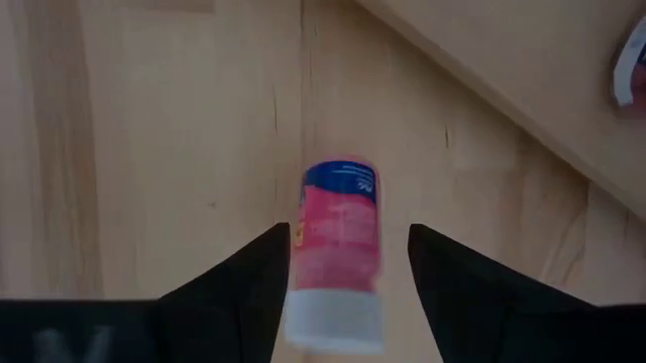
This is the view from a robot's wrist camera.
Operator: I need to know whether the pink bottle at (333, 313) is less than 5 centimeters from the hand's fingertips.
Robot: yes
